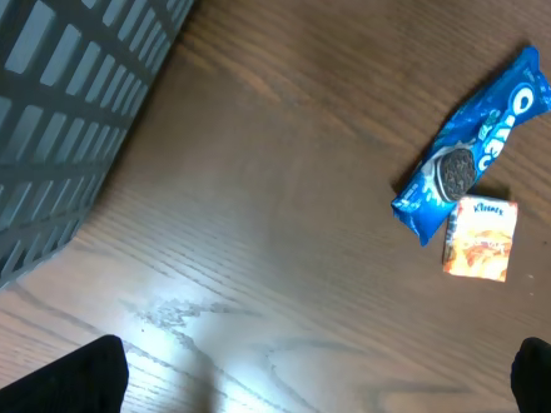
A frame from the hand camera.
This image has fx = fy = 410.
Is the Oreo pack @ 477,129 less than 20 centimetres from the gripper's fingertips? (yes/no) No.
